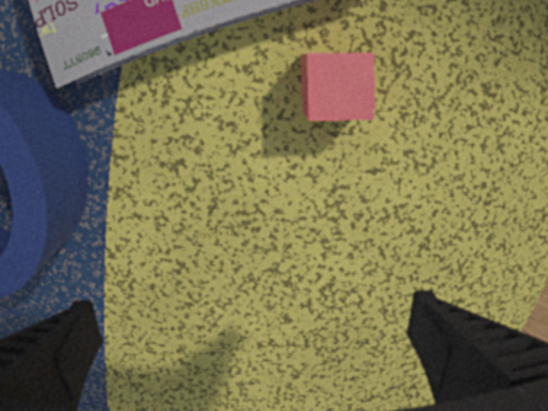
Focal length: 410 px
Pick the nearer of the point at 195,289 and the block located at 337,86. Between the block located at 337,86 and the point at 195,289, the nearer to the camera turns out to be the block located at 337,86.
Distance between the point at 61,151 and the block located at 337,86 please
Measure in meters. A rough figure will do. The distance from the point at 61,151 to the block located at 337,86 is 0.13 m.
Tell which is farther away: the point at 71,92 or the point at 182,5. Of the point at 71,92 and the point at 182,5, the camera is farther from the point at 71,92.
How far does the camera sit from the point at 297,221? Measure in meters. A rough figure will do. From where the picture was taken, the point at 297,221 is about 0.21 m away.
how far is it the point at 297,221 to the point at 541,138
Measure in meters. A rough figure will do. The point at 541,138 lies at a distance from the point at 297,221 of about 0.15 m.
